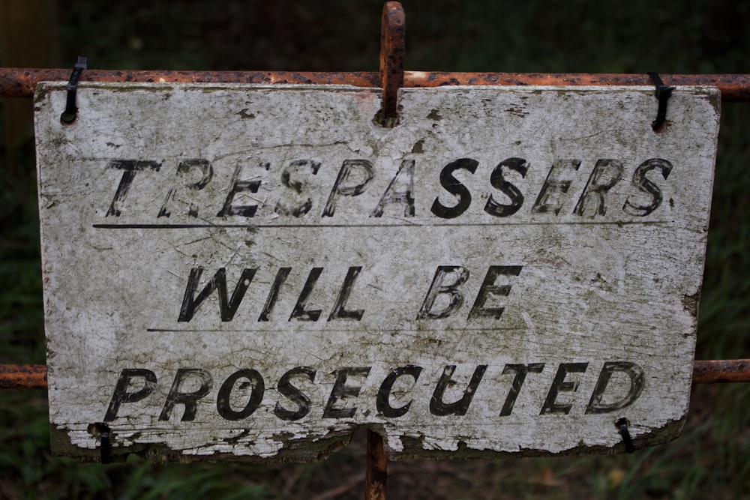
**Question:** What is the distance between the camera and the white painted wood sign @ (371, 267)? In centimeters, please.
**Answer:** 80.9 centimetres

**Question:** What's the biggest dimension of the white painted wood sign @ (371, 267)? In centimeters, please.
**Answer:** 51.2 centimetres

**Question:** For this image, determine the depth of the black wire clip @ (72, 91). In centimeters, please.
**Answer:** 77.0 centimetres

